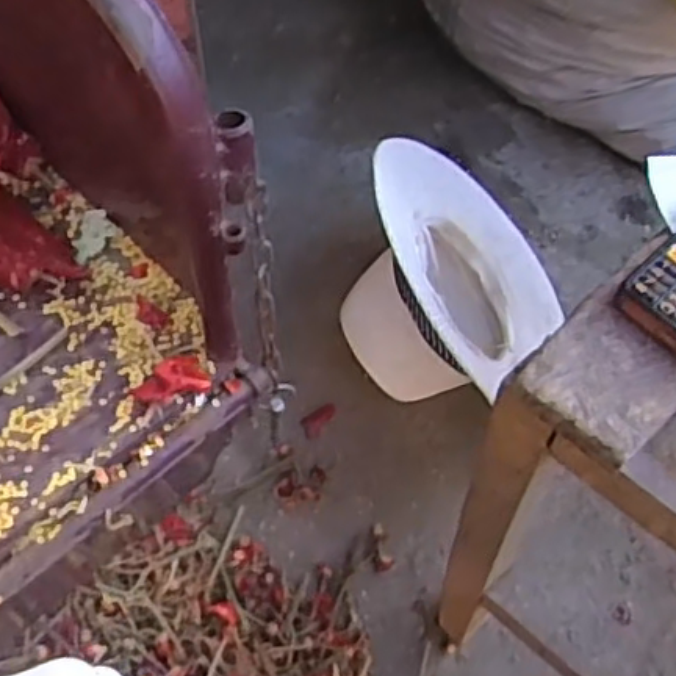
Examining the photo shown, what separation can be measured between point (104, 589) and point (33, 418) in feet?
1.084

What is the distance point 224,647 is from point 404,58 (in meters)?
0.812

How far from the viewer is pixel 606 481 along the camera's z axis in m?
0.441

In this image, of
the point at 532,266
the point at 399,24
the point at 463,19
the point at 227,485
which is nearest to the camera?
the point at 227,485

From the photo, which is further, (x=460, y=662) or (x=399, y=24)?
(x=399, y=24)

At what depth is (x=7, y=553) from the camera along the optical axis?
44.0cm

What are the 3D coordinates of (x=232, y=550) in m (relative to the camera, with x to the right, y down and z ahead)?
(-0.097, 0.194, 0.823)

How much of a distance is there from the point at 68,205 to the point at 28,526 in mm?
203

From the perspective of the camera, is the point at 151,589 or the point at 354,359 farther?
the point at 354,359

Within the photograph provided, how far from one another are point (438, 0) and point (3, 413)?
859 mm

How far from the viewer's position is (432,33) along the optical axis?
3.973 ft

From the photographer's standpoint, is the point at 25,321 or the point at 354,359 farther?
the point at 354,359

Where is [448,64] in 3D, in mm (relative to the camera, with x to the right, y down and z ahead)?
(148, -366, 1175)

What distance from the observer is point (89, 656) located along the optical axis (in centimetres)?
67.5

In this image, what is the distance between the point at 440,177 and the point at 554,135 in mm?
290

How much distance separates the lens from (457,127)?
3.675 feet

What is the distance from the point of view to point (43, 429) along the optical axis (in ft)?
1.535

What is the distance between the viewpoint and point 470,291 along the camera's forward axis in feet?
3.031

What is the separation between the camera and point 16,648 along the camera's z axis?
2.245ft

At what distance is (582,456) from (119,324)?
261 millimetres

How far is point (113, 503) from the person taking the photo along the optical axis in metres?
0.460

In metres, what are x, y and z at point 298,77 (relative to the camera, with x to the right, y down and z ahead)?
(-0.053, -0.352, 1.189)

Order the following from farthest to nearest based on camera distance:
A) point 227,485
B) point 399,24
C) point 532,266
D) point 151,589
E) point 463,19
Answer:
point 399,24, point 463,19, point 532,266, point 227,485, point 151,589
